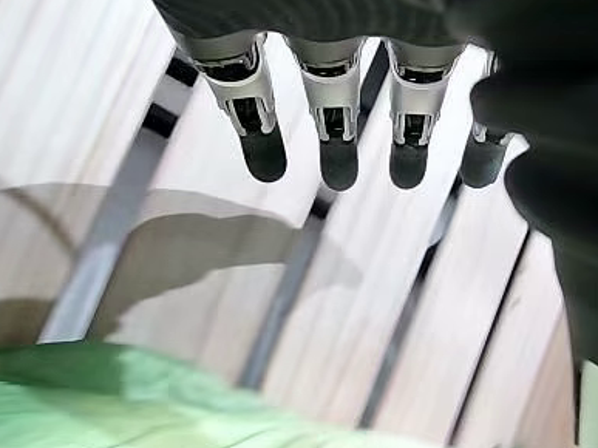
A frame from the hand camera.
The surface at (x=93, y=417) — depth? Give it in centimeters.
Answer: about 15.7 cm
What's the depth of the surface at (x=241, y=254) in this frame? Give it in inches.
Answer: about 8.6 in
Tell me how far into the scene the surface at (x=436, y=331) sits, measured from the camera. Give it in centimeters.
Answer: about 27.4 cm
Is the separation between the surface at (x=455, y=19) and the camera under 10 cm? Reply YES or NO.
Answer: YES
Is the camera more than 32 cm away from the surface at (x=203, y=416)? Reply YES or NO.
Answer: NO
